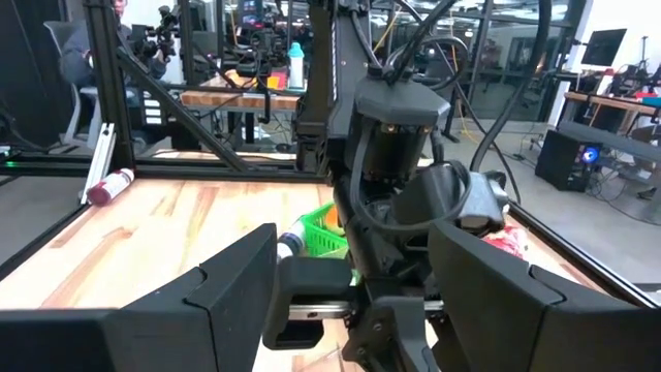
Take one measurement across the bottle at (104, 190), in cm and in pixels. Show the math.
True size ≈ 9.2 cm
Edges: (90, 202), (132, 171)
Size in pixels = √((132 - 90)² + (202 - 171)²) = 52 px
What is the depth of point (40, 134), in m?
3.002
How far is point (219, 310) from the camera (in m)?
0.063
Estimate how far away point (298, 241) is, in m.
0.441
